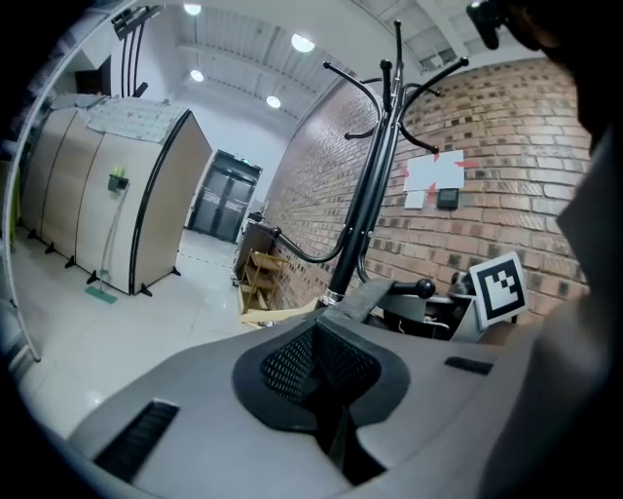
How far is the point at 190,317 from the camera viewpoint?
1034 mm

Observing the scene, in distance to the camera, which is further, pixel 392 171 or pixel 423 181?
pixel 392 171

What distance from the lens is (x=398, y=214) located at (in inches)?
25.10

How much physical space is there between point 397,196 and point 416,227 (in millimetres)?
209

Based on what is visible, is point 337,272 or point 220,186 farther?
point 220,186

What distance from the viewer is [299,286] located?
1208mm

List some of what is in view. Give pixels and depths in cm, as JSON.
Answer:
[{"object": "strap", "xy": [375, 298], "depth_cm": 15.1}]

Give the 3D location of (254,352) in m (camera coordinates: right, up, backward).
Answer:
(-0.030, -0.052, -0.063)

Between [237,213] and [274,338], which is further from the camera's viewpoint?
[237,213]

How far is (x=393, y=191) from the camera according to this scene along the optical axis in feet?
2.255

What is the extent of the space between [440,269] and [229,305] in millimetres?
1864

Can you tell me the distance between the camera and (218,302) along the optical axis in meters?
1.452

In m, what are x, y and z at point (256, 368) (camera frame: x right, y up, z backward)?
(-0.025, -0.052, -0.051)

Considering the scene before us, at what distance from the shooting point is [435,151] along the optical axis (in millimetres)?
240

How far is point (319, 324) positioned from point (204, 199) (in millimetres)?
4789

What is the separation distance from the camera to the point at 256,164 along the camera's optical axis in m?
3.940

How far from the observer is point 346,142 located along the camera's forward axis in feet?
4.066

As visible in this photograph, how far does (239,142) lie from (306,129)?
2.130 meters
